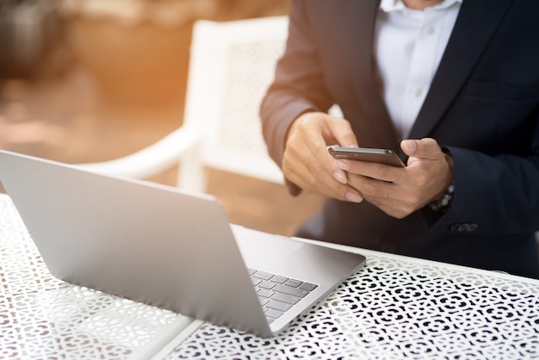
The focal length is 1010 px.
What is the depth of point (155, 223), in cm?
145.3
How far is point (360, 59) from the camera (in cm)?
227.1
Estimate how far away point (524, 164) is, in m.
2.137
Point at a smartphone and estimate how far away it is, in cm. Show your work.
Position in the image: (366, 155)
Edges: (327, 149), (401, 160)
Apparent size = √((401 − 327)² + (160 − 149)²) = 75 px
Real size ≈ 12.5 cm
Distance = focal length × real size ÷ apparent size = 1010 × 12.5 ÷ 75 = 168.3 cm
